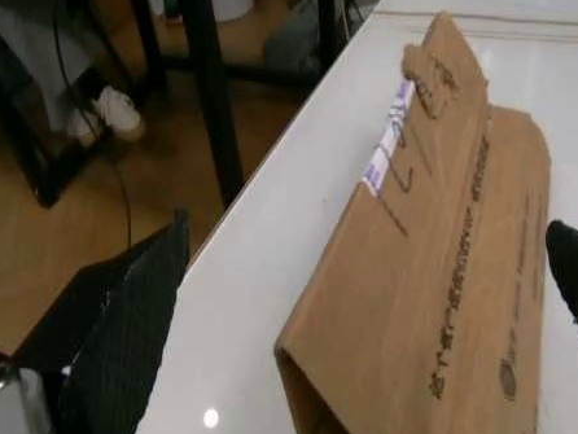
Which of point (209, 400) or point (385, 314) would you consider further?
point (209, 400)

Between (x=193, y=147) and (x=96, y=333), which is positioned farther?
(x=193, y=147)

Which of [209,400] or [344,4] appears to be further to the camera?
[344,4]

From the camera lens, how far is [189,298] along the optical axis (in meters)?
0.257

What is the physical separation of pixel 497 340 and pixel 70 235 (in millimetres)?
1609

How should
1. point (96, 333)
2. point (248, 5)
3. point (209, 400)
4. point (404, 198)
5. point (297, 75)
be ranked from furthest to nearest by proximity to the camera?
point (248, 5), point (297, 75), point (209, 400), point (404, 198), point (96, 333)

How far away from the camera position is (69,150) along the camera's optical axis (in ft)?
5.527

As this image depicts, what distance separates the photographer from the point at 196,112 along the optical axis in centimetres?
193.3

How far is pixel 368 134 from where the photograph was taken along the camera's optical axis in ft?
1.079

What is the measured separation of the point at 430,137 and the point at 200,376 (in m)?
0.148

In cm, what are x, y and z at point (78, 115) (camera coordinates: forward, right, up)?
(161.0, -76.4, 27.6)

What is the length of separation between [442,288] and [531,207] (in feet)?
0.280

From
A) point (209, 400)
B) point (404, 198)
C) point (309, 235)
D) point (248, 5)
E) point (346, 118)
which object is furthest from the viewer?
point (248, 5)

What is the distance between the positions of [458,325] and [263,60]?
1.993m

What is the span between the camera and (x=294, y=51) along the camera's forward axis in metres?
1.931

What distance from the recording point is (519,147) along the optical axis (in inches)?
9.21

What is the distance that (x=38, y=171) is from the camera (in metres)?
1.583

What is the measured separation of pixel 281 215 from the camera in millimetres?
288

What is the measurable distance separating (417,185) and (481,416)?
7.4 cm

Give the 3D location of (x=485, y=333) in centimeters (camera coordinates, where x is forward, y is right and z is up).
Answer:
(16.5, 8.1, -3.6)

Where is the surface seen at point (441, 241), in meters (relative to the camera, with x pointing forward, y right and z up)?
(0.176, 0.066, -0.008)

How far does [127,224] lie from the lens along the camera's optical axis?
60.38 inches

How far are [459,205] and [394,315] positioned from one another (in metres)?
0.070
